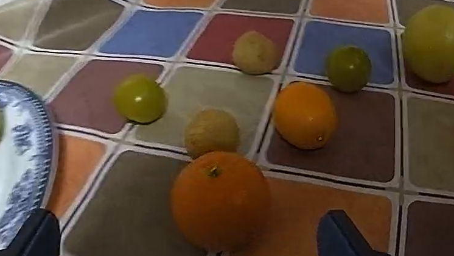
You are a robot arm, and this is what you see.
Putting the large yellow-green fruit seen at column 437, row 44 into the spot the big orange seen at column 220, row 200 currently occupies means moving it which way in the image, left or right?
left

Rotate the picture 90 degrees clockwise: which edge, top or bottom, is the blue-rimmed plate seen at column 37, row 153 now closer to?
top

Keeping the big orange seen at column 220, row 200 visible while masking the large yellow-green fruit seen at column 437, row 44, from which side of the image should a card slide in: left or right?
right

